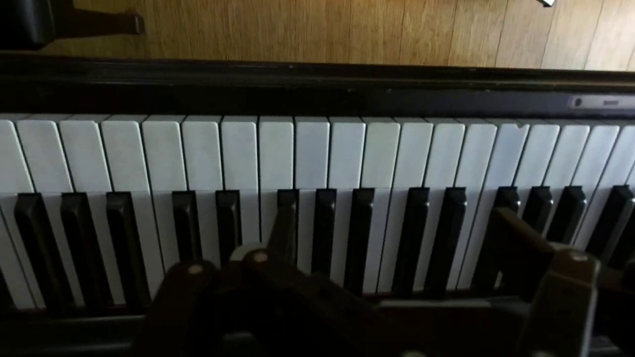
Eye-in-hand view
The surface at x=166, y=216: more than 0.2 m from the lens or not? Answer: Yes.
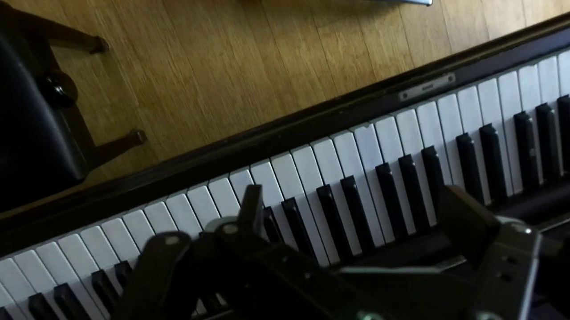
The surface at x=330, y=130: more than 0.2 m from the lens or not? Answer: Yes.
